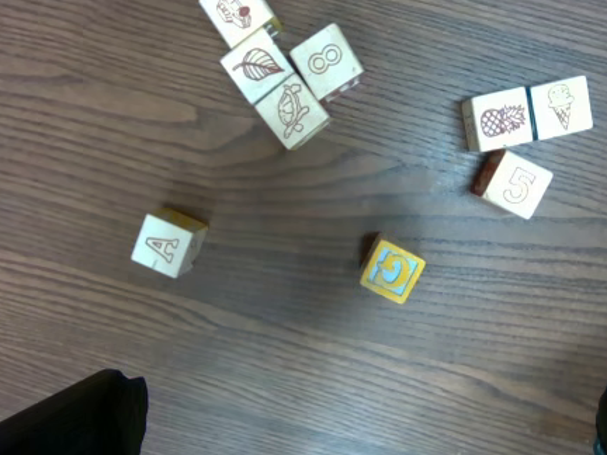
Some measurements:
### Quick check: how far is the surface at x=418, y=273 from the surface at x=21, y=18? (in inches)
It comes to 11in.

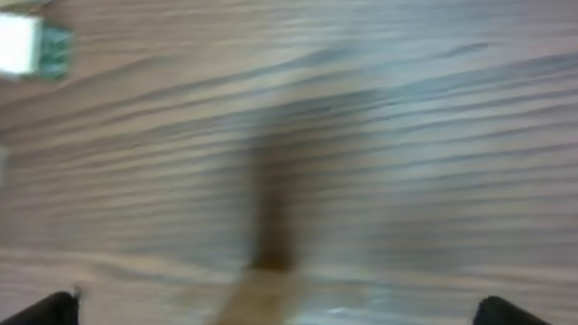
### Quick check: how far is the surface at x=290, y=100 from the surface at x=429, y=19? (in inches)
It comes to 3in.

